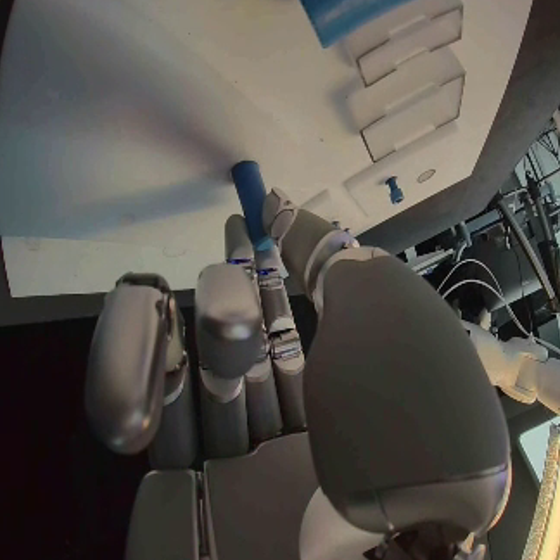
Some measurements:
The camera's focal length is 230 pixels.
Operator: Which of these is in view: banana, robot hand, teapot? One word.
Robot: Hand
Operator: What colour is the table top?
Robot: The table top is white.
Operator: What's the camera depth reading for the spot at (x=341, y=104)?
Robot: 119mm
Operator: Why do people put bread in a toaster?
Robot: People toast bread to make it warm, brown and crisp.
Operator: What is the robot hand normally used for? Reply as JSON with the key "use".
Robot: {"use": "gripping and handling objects"}
Operator: How far back from the lens is the slim blue pin at (x=249, y=199)?
Robot: 123mm
Operator: Check: the spot at (x=462, y=127) nearer than 80mm to camera?
Robot: no
